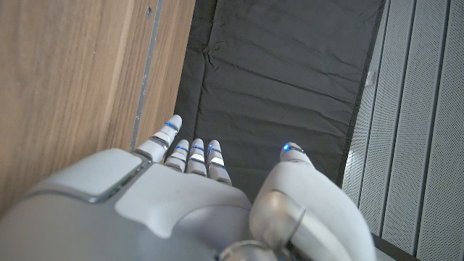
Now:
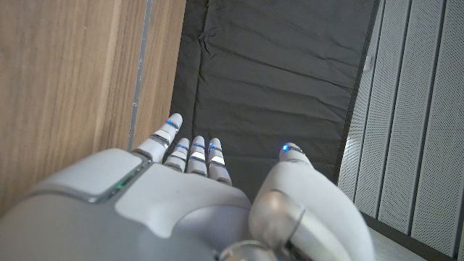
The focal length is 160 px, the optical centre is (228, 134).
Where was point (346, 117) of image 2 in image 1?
[348, 132]
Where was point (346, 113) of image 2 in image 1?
[348, 128]
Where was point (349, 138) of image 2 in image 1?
[351, 152]
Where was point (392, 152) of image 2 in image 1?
[396, 168]
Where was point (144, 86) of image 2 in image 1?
[147, 100]
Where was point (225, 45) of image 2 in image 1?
[228, 58]
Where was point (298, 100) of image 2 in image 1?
[299, 113]
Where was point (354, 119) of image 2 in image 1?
[357, 133]
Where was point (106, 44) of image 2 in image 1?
[113, 65]
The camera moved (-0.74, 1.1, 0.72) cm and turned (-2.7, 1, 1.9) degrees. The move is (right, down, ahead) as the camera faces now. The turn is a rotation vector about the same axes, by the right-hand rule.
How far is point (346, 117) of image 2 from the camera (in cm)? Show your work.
Same point in image 1: (348, 132)
Lens distortion: small
Without the rotation = (348, 132) rotated by (2.7, -1, -1.9) degrees = (344, 121)
Disparity in y = 121 - 117 = 4 px, too small to triangulate
Depth by eye ≈ 81.3 cm
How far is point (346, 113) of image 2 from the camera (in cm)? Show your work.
Same point in image 1: (348, 128)
Lens distortion: small
Without the rotation = (348, 128) rotated by (2.7, -1, -1.9) degrees = (344, 117)
Disparity in y = 117 - 113 = 4 px, too small to triangulate
Depth by eye ≈ 80.9 cm
